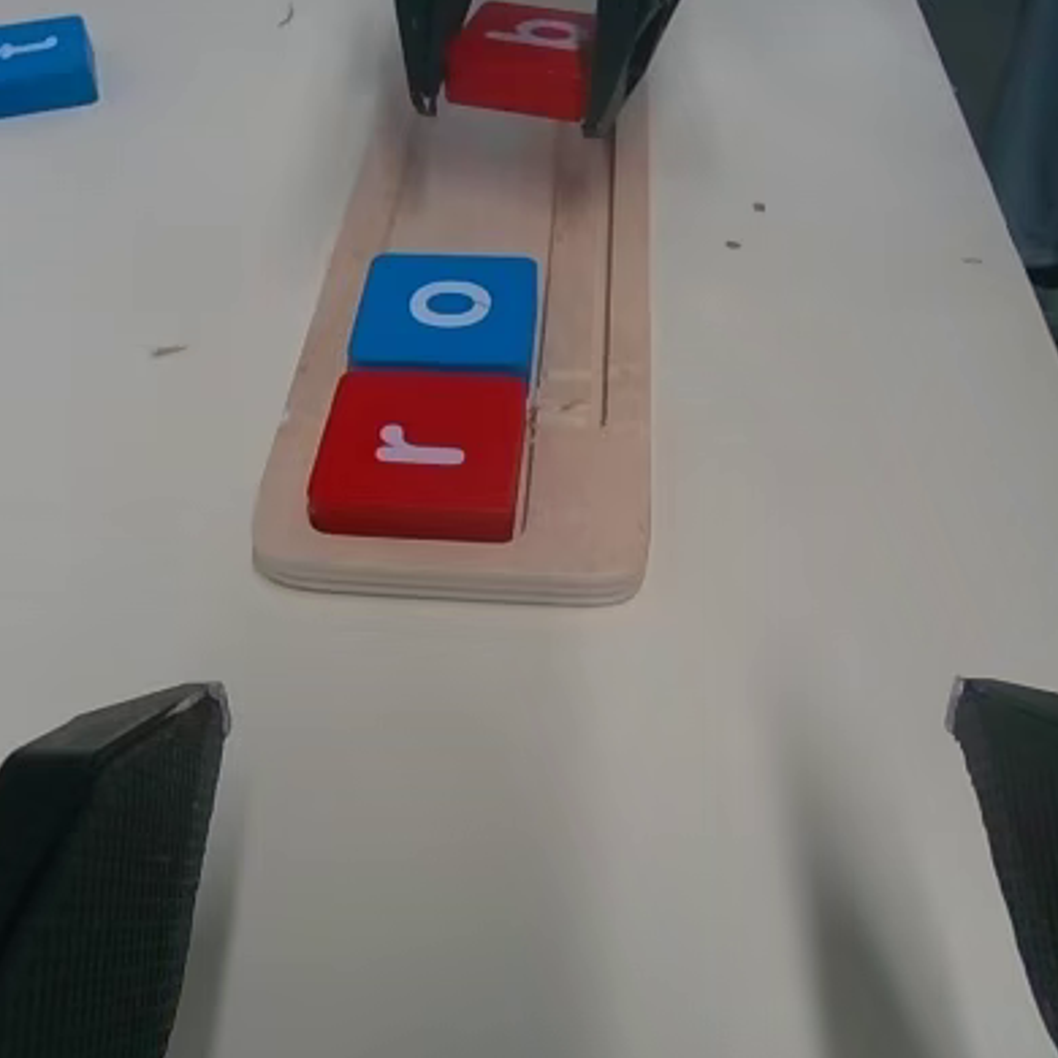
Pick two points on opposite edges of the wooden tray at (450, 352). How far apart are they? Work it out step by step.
Physical size ≈ 6.1 cm
Opposite edges: (302, 352), (647, 352)
Size in the image = 647 - 302 = 345 px
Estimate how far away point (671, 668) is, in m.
0.153
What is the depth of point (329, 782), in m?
0.142
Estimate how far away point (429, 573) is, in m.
0.158
